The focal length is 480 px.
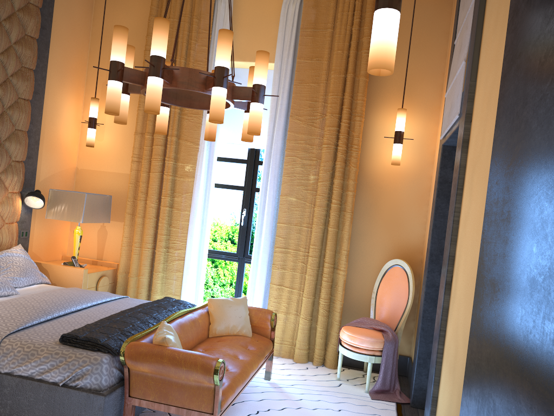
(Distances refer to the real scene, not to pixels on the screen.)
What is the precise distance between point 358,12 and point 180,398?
3.81 m

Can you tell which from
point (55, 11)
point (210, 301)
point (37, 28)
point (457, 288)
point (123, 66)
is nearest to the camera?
point (457, 288)

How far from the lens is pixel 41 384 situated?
277 centimetres

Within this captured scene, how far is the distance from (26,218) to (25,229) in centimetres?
11

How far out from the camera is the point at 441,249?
390 centimetres

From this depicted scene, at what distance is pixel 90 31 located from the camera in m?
5.46

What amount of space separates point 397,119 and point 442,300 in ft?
7.19

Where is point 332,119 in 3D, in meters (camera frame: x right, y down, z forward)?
(0.55, -0.95, 4.67)

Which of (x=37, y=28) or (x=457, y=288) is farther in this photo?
(x=37, y=28)

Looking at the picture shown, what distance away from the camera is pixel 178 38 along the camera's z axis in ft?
16.7

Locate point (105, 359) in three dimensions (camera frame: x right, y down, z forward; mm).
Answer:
(-992, 818, 2769)

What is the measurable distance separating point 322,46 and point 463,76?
203 cm

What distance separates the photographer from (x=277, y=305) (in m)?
4.87

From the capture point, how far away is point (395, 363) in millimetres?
4205

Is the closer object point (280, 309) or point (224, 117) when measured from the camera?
point (280, 309)

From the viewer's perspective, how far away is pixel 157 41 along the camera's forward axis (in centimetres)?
269

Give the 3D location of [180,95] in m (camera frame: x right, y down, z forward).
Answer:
(-0.69, -0.89, 3.46)

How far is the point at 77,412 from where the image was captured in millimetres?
2719

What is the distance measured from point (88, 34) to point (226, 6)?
166 centimetres

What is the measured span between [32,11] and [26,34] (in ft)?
0.75

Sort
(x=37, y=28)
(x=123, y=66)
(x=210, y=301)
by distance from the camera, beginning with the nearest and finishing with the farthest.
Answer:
(x=123, y=66)
(x=210, y=301)
(x=37, y=28)

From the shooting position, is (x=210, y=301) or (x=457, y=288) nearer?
(x=457, y=288)

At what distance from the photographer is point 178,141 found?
5.08 metres
